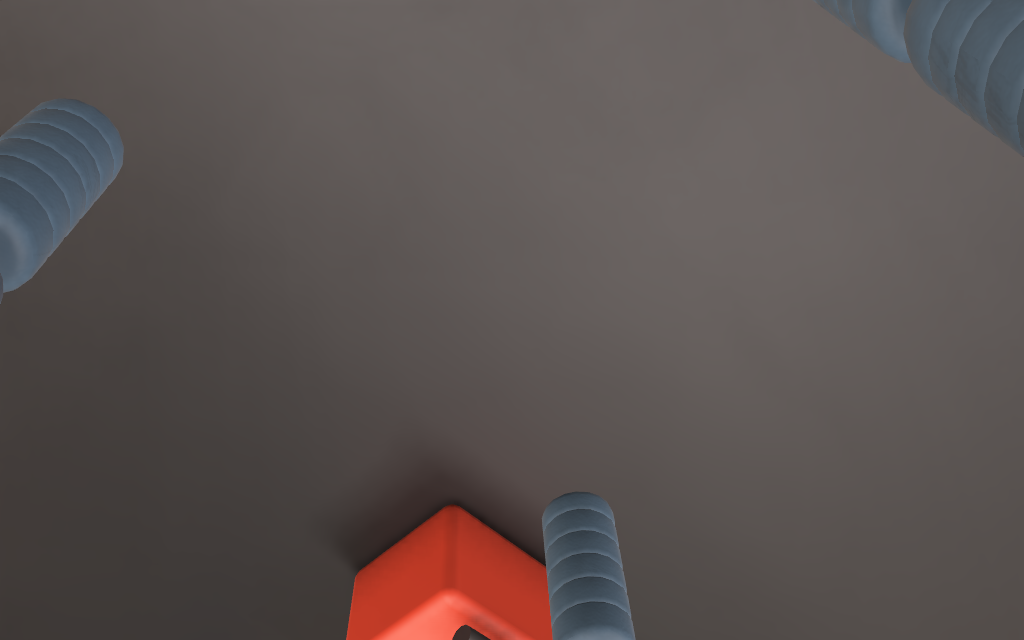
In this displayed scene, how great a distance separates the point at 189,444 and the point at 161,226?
0.151 metres

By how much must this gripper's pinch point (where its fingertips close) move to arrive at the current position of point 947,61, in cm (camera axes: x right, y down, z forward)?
(4.7, -1.1, -7.4)

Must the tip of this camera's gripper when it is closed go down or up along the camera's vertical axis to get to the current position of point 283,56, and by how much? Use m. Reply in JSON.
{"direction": "up", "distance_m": 0.110}

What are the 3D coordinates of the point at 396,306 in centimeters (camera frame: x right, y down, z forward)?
(-6.5, -0.8, 51.4)

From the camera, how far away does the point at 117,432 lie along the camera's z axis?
558mm

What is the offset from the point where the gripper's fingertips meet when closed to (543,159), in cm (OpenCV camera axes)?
(1.9, -6.7, 30.2)

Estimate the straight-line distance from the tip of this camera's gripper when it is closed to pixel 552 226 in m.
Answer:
0.326

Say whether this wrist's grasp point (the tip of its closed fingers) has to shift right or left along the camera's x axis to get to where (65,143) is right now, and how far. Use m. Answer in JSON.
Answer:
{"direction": "left", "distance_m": 0.064}

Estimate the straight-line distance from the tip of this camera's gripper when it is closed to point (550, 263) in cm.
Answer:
33.7

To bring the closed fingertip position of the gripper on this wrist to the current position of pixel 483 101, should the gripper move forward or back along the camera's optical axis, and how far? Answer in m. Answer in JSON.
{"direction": "forward", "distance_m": 0.284}

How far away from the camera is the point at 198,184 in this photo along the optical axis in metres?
0.470

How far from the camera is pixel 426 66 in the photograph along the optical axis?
0.440 m

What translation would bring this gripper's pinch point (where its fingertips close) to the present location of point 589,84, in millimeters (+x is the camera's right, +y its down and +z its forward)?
(41, -99, 281)

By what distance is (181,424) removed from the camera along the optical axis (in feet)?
1.825

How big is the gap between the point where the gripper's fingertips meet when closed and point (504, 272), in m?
0.338

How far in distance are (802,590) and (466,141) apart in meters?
0.414

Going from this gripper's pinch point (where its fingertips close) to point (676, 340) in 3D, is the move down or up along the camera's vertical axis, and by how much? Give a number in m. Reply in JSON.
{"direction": "down", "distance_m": 0.027}

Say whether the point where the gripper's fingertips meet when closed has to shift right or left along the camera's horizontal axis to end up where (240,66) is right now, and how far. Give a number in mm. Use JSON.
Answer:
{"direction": "left", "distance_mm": 126}

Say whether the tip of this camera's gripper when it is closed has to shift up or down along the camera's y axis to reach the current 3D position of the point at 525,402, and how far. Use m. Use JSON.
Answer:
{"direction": "down", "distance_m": 0.065}

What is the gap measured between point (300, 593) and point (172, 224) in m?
0.292
